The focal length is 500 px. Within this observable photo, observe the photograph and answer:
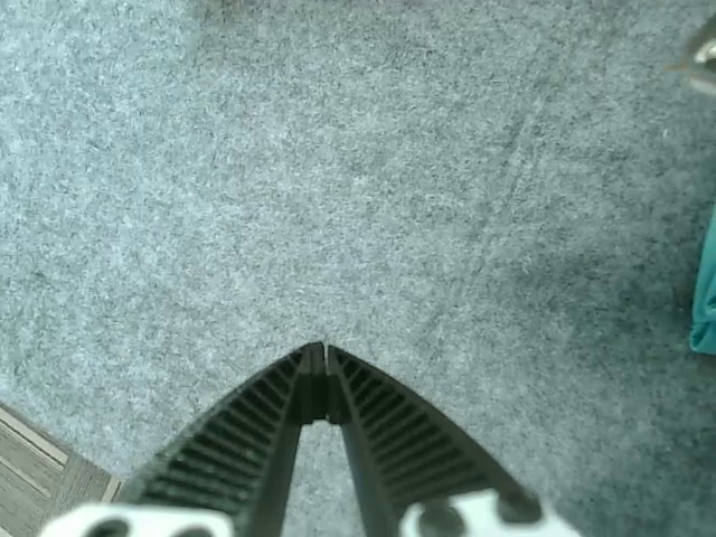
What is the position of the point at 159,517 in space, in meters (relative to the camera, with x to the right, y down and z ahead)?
(-0.029, 0.037, 0.076)

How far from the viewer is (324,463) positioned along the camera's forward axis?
0.790ft

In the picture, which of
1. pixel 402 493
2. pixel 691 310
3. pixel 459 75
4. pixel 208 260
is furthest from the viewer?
pixel 208 260

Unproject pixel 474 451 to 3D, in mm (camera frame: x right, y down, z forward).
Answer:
(21, 32, 90)

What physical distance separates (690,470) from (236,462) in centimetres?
19.5

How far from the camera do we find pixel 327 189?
248 mm

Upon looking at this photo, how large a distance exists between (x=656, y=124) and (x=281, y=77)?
0.173m

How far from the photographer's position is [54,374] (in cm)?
28.4

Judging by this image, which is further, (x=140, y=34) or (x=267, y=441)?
(x=140, y=34)

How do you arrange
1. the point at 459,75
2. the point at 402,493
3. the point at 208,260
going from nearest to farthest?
the point at 402,493 < the point at 459,75 < the point at 208,260

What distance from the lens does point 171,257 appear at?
26.9 cm

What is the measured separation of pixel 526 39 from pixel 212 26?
0.528 feet

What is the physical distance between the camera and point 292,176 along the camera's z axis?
253 millimetres

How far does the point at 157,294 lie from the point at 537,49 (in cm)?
22.2

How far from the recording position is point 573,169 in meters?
0.219

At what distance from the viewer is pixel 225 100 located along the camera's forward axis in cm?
26.5

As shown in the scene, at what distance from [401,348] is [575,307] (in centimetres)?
7.8

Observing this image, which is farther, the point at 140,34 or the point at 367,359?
the point at 140,34

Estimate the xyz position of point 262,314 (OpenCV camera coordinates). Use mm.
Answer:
(-47, 23, 254)

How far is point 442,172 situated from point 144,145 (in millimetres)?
163

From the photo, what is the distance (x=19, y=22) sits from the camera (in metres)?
0.306

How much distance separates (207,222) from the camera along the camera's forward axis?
0.265 meters

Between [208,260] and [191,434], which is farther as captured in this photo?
[208,260]
